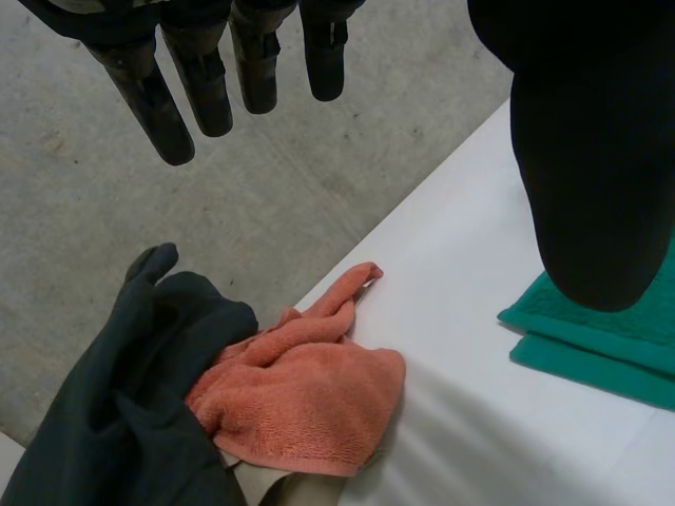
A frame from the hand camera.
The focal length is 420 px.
Not the pixel distance, the real one: how far is pixel [377, 358] from pixel [77, 348]? Roughly is fine.
485 mm
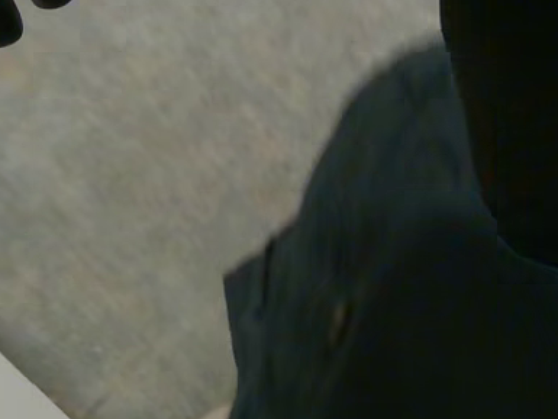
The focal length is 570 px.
Not the pixel distance, the real one: how far is pixel [192, 51] from pixel [270, 47]? Roughly is fine.
69 mm
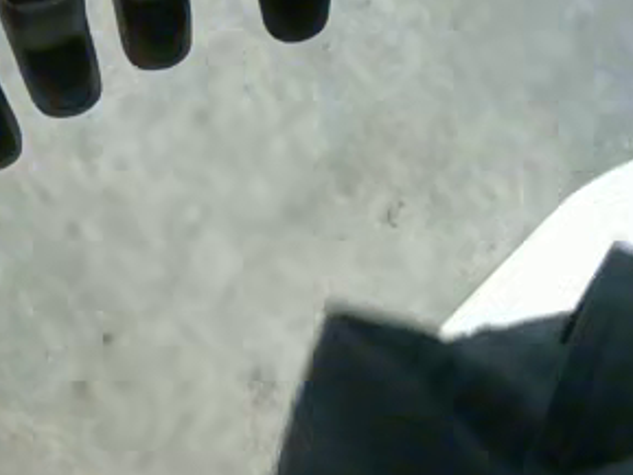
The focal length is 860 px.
Not the pixel distance, the real one: how far is pixel [513, 163] from pixel [160, 357]? Roughly is fine.
429 mm
